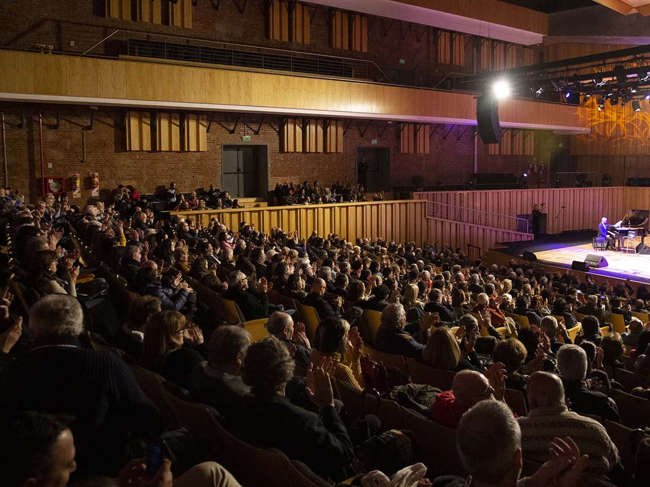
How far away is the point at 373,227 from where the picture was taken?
15.8 meters

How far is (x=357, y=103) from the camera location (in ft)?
49.6

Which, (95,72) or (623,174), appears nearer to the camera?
(95,72)

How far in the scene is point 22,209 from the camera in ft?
30.2

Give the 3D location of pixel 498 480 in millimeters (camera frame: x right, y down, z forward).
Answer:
(525, 711, 1648)

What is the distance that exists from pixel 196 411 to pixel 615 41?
60.4ft

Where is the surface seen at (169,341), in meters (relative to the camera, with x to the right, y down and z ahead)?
(-0.86, 0.54, 3.25)

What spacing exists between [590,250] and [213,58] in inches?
478

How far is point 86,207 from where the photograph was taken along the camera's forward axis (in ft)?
34.6

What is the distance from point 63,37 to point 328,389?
1314cm

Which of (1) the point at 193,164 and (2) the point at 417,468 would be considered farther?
(1) the point at 193,164

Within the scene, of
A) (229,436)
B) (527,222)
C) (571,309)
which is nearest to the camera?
(229,436)

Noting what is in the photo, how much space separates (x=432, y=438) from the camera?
2.58 m

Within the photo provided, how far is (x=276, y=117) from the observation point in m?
16.0

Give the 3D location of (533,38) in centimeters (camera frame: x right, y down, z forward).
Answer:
(770, -757, 1900)

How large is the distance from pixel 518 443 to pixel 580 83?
12.6 metres

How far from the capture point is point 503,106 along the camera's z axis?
1715cm

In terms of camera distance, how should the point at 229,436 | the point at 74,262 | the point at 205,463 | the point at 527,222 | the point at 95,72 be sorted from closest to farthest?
the point at 205,463 < the point at 229,436 < the point at 74,262 < the point at 95,72 < the point at 527,222

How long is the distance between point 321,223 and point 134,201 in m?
4.65

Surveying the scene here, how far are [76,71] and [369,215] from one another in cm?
801

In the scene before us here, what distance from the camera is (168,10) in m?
13.9

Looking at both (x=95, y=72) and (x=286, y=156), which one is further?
(x=286, y=156)

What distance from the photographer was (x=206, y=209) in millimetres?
13396
